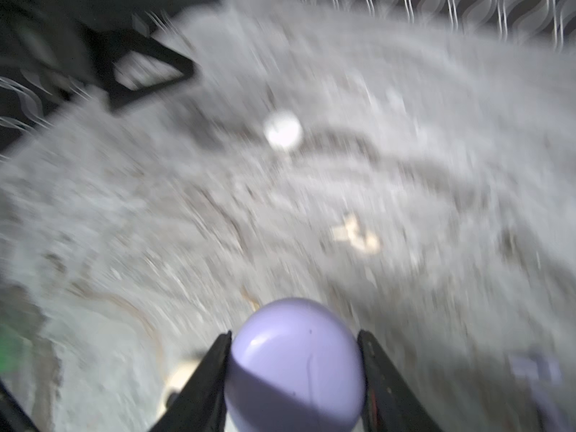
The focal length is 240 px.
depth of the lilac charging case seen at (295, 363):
76 millimetres
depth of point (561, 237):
236 millimetres
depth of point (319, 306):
85 millimetres
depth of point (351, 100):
354 millimetres
